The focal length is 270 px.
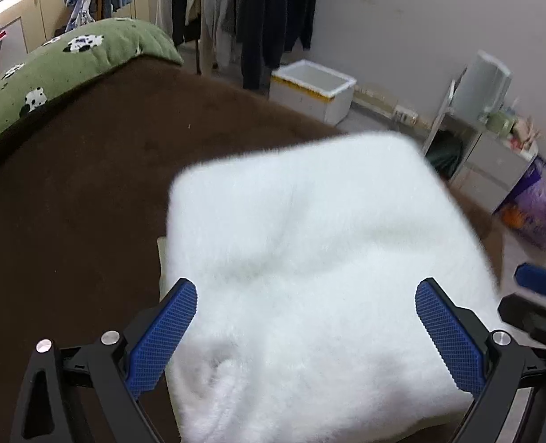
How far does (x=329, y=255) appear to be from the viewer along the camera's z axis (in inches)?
7.79

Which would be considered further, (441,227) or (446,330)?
(441,227)

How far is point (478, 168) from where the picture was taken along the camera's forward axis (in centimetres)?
83.8

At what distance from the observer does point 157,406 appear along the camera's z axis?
220mm

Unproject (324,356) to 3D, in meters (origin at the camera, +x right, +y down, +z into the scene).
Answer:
(0.029, 0.082, 0.149)

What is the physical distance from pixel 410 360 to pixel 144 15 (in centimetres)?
267.5

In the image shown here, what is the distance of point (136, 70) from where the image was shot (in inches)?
23.78

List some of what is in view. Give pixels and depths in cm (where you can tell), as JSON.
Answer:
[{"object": "brown bed cover", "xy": [57, 200]}, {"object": "folded white fluffy garment", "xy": [318, 292], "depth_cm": 17.9}]

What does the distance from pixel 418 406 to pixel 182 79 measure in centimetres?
70.1

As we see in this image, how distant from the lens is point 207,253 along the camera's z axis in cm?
18.6

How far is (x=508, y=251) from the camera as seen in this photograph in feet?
2.71

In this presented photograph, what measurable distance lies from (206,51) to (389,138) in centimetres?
115.0

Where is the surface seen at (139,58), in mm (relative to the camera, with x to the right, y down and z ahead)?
(-417, -476, 644)

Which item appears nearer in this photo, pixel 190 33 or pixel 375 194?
pixel 375 194

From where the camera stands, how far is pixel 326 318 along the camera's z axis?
16.5 centimetres

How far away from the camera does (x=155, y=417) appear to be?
212 mm

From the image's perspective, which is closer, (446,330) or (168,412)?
(446,330)

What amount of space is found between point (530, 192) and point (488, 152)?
297 mm
